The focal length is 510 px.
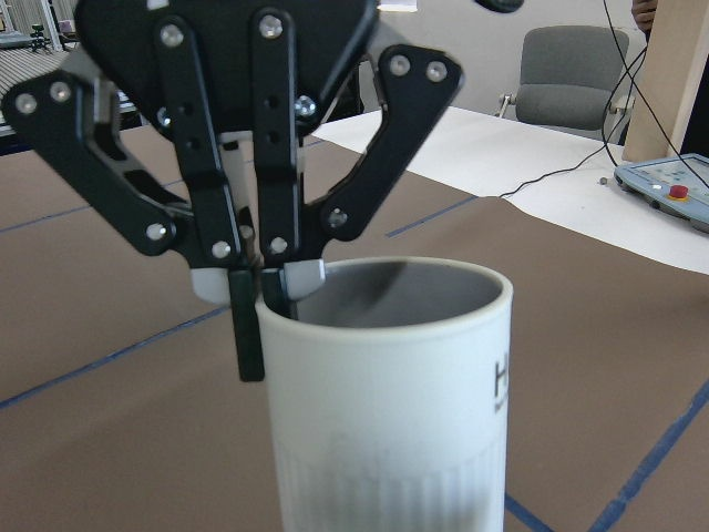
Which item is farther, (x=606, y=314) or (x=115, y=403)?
(x=606, y=314)

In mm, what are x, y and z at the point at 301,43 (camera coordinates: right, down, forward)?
(-15, -61, 141)

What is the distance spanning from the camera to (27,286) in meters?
0.625

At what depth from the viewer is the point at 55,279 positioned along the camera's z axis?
636 mm

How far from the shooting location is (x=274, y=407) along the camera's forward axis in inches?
6.25

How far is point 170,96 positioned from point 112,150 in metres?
0.032

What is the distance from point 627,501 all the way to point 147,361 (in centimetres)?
42.6

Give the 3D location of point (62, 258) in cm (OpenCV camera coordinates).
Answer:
(-39.1, -0.7, 68.3)

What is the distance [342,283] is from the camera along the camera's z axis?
194 mm

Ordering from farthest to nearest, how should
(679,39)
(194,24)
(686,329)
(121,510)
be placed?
1. (679,39)
2. (686,329)
3. (121,510)
4. (194,24)

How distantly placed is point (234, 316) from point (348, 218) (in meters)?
0.049

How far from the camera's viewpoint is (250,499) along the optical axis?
37.0 cm

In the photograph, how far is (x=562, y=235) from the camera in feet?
2.272

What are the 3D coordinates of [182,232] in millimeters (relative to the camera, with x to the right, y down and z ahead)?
(-54, -10, 158)

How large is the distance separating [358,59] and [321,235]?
0.172 feet

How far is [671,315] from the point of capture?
53.6cm

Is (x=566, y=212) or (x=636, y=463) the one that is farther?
(x=566, y=212)

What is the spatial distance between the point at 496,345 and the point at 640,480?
313 mm

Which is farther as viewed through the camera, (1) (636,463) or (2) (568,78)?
(2) (568,78)

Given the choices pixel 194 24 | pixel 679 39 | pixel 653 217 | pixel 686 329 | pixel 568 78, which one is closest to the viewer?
pixel 194 24

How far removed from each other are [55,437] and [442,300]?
38.6cm

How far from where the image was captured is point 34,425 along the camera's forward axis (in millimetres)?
437

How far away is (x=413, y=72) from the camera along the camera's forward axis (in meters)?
0.141
